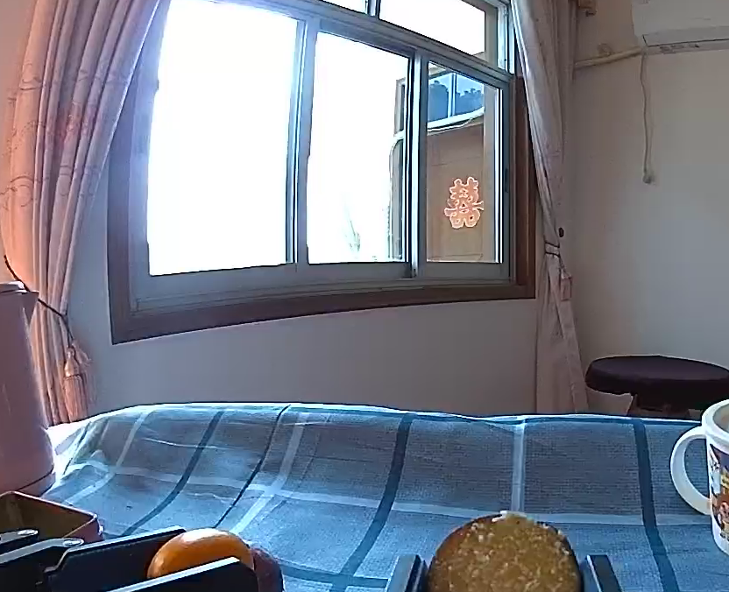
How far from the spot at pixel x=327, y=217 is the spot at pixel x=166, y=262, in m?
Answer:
around 0.592 m
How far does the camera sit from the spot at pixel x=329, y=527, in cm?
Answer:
around 38.0 cm
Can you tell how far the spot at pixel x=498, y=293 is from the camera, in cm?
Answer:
around 225.6 cm
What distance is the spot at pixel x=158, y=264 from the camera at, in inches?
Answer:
around 56.5 in
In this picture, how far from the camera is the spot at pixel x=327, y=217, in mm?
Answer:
around 1831 mm
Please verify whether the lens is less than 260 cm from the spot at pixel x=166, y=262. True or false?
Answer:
true
